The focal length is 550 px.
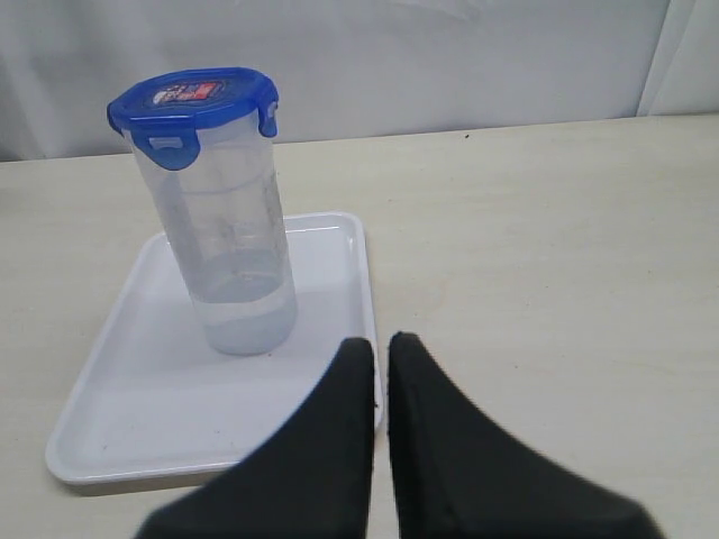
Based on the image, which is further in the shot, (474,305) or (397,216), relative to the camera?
(397,216)

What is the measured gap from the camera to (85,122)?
69.9 centimetres

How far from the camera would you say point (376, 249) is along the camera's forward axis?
484 mm

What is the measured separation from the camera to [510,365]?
0.362m

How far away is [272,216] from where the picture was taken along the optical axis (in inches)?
13.32

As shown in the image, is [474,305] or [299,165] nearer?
[474,305]

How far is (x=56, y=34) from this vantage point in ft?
2.067

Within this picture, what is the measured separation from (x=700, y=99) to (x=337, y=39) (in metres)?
0.426

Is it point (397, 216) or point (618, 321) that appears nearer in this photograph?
point (618, 321)

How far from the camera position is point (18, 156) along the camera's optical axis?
730mm

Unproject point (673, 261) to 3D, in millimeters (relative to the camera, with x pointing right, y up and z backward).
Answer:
(246, -10, -437)

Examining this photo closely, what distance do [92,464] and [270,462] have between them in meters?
0.309

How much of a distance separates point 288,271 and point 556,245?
23.1 centimetres

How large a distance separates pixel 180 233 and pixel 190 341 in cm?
11.7

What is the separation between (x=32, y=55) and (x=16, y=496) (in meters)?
0.525

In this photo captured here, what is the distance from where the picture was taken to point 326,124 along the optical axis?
2.263 ft

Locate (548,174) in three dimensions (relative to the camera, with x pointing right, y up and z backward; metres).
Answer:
(0.195, 0.076, -0.571)

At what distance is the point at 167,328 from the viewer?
0.419m

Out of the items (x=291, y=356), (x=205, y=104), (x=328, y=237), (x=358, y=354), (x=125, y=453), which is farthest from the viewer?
(x=328, y=237)

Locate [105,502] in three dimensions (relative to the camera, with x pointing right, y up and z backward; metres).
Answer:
(-0.139, -0.139, -0.306)

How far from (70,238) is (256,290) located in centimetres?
28.7

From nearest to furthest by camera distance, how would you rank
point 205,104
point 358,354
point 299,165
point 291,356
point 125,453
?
1. point 358,354
2. point 205,104
3. point 125,453
4. point 291,356
5. point 299,165

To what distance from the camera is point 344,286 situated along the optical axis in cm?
44.1
